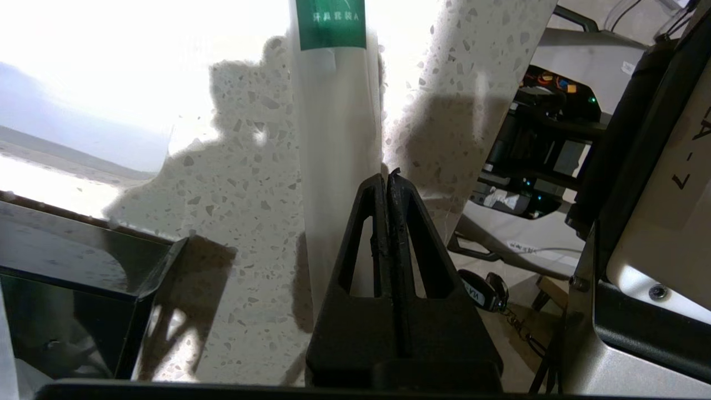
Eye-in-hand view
[request] Are the camera and the green label seen at (333, 26) separated by more than 25cm? Reply YES or NO.
[reply] NO
[request] Could you estimate how far pixel (472, 90) is from the camera in cm? Reply in plain English.
[reply] 15cm from the camera.
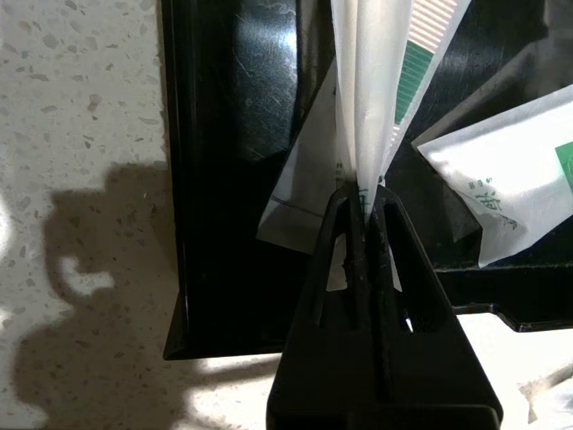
[request] Are the camera and the slim tube packet seen at (370, 74) separated by more than 31cm? Reply YES or NO.
[reply] NO
[request] Could you estimate how far the open drawer seen at (234, 141) is from the camera in cm? Reply in plain English.
[reply] 17cm from the camera.
